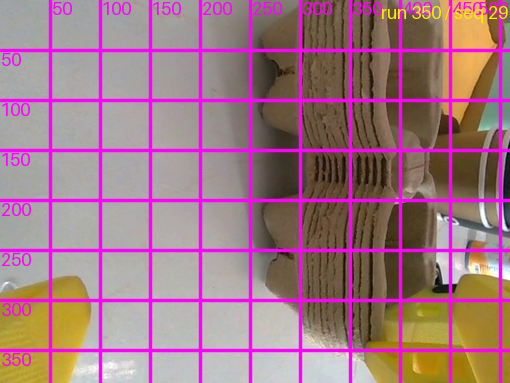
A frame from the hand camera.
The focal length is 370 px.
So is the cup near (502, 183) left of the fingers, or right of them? Right
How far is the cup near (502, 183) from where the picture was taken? 276 mm
